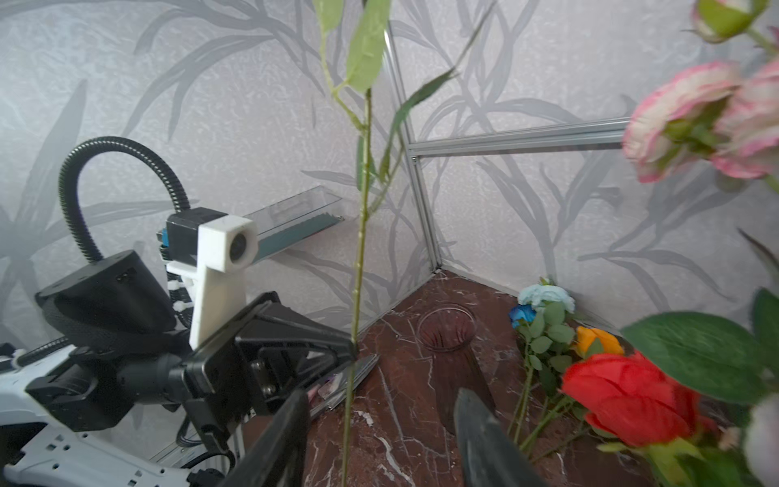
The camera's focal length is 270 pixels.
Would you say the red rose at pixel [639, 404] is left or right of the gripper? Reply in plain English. Relative to the gripper, the red rose at pixel [639, 404] is on the right.
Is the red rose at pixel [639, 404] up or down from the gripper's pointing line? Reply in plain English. For pointing at the red rose at pixel [639, 404], the required vertical shift in gripper coordinates is down.
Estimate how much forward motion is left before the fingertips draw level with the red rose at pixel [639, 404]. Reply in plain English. The gripper's remaining advance to be level with the red rose at pixel [639, 404] is 1.7 in.
